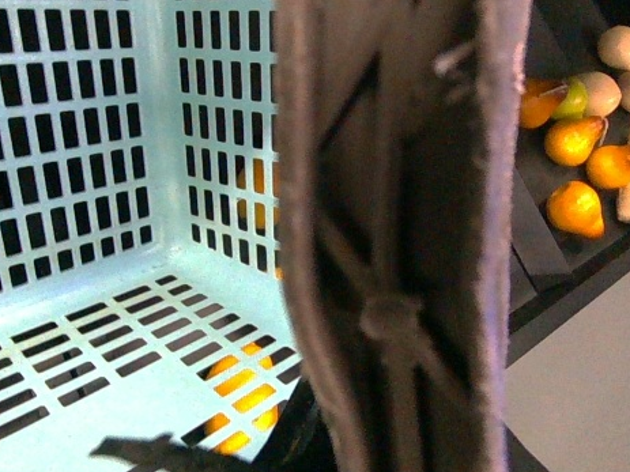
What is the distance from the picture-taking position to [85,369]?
28.0 centimetres

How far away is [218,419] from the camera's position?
25.2cm

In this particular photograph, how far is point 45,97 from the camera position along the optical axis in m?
0.29

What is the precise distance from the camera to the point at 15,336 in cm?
29.9

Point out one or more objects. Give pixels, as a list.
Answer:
- handles (396,218)

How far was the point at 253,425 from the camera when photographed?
24.7 cm

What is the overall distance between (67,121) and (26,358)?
129mm

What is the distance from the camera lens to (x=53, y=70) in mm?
290

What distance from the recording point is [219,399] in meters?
0.26

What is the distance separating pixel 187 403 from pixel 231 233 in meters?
0.11

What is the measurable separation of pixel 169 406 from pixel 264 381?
4.6 cm

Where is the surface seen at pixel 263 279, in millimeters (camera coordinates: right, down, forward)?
(-30, 25, 320)

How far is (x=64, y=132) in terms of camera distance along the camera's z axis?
0.30 m

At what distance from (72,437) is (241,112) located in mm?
176

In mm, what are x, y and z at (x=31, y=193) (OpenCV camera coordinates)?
(-157, -24, 303)
